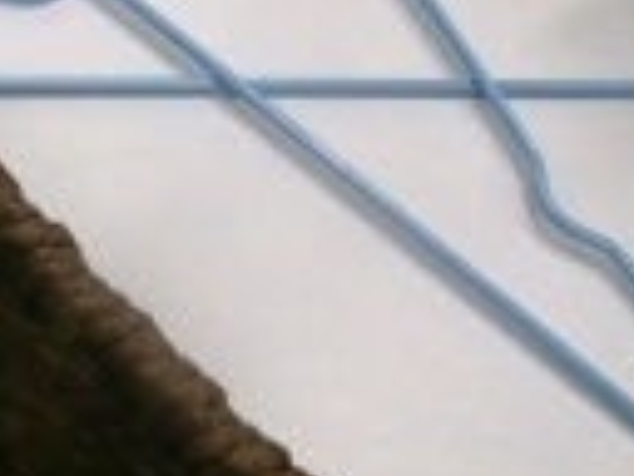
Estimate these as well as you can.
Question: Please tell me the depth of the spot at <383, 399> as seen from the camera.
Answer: 26.8cm

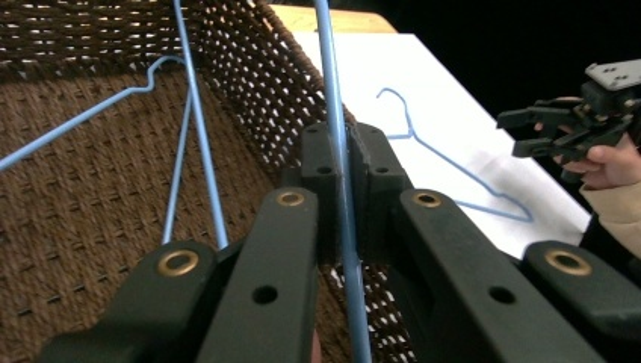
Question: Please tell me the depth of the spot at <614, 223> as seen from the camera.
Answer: 44.9cm

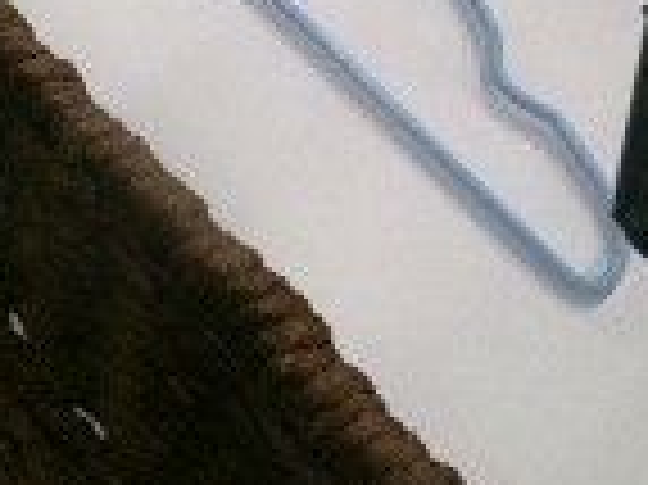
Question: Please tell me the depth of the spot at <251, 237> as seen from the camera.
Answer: 26.7cm

